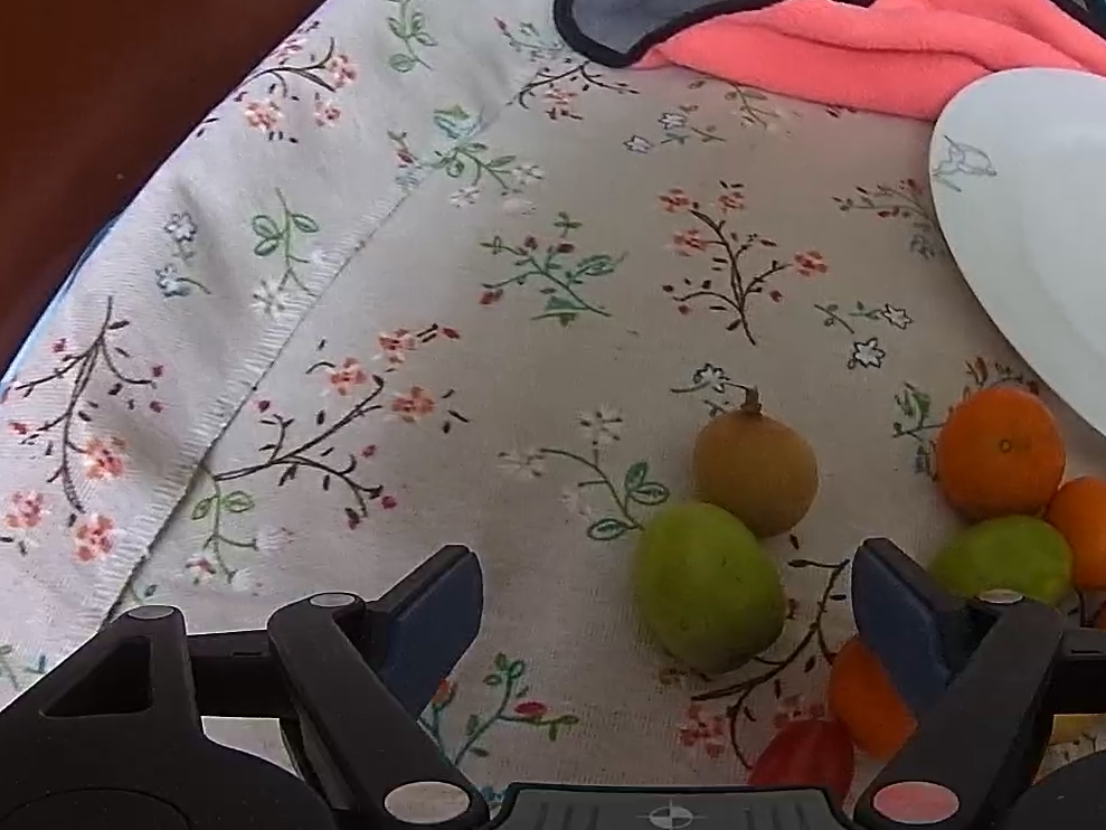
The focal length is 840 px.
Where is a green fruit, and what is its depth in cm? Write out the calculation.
Pixel: (706, 582)
Endpoints: (652, 519), (755, 653)
Apparent span = sqrt((755 - 652)^2 + (653 - 519)^2) = 169 px
True span ≈ 3.5 cm
Depth = focal length * true span / apparent span = 840 * 3.5 / 169 = 17.4 cm
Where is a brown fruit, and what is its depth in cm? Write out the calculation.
Pixel: (749, 461)
Endpoints: (707, 423), (801, 519)
Apparent span = sqrt((801 - 707)^2 + (519 - 423)^2) = 134 px
True span ≈ 3.0 cm
Depth = focal length * true span / apparent span = 840 * 3.0 / 134 = 18.8 cm
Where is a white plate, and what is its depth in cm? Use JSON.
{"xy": [1104, 274], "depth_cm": 25.8}
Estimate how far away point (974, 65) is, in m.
0.307
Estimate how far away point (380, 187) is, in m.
0.244
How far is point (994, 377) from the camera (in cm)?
22.9
